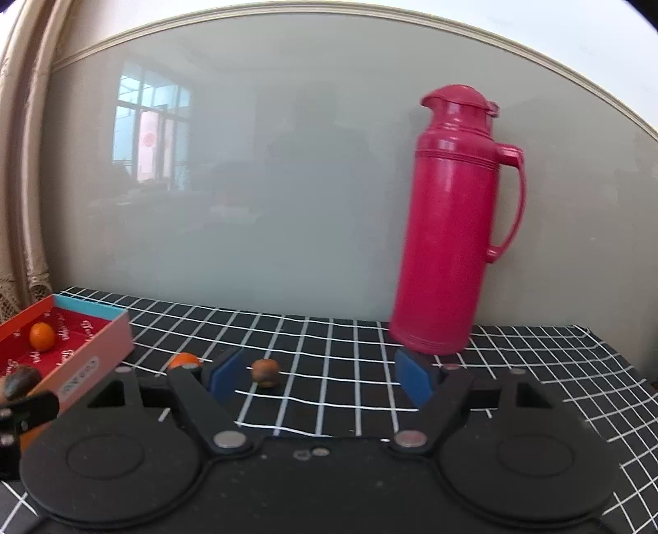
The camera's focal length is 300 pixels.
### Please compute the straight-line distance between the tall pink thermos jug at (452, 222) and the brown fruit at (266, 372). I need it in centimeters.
Around 29.1 centimeters.

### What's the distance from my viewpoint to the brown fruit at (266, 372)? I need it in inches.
Around 12.5 inches.

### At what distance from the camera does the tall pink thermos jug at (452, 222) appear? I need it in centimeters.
Around 36.5 centimeters.

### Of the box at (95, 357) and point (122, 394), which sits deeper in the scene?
The box at (95, 357).

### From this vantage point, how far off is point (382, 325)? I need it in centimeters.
Around 49.2 centimeters.

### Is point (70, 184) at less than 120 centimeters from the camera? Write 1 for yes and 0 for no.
1

